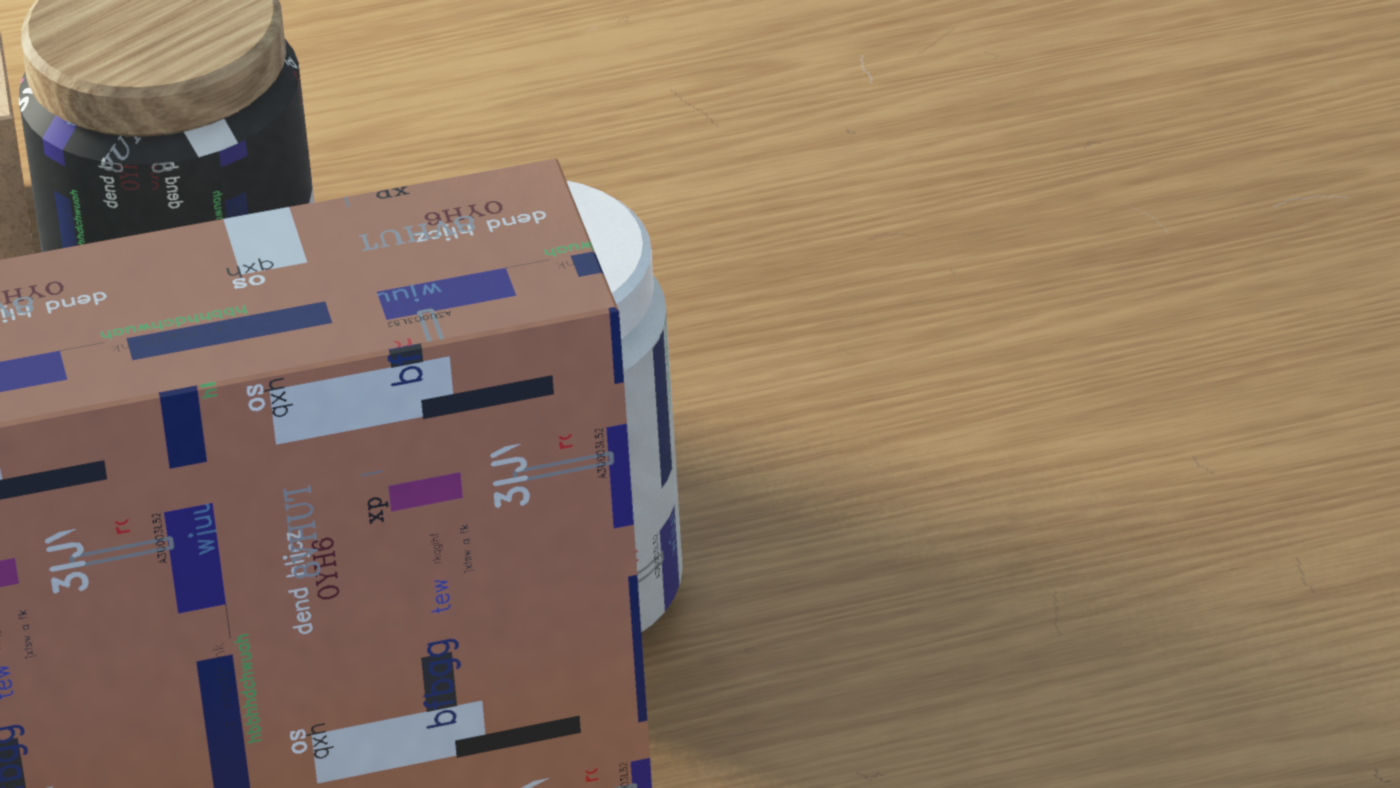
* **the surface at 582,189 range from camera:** 1.28 metres
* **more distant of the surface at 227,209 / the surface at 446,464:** the surface at 227,209
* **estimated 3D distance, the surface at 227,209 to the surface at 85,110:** 0.04 metres
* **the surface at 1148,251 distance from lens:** 1.43 metres
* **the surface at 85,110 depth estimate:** 1.30 metres
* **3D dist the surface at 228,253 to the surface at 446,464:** 0.07 metres
